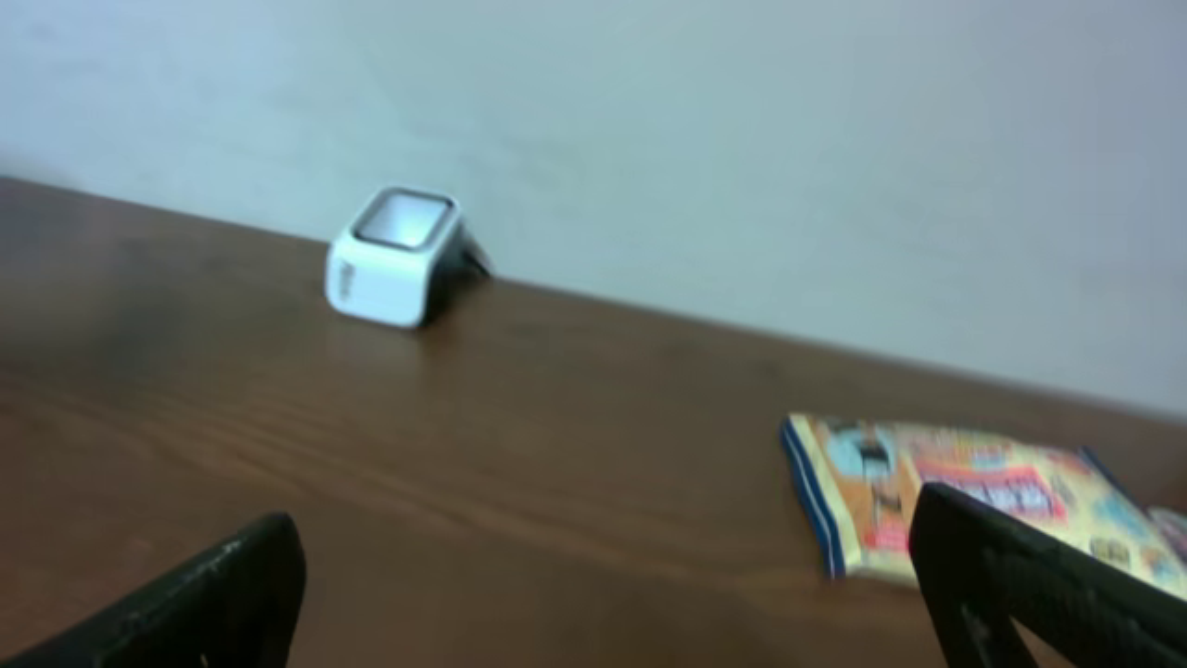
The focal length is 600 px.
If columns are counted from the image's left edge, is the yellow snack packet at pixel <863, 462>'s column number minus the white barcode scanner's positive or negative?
positive

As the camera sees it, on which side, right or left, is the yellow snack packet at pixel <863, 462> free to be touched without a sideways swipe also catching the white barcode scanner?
right

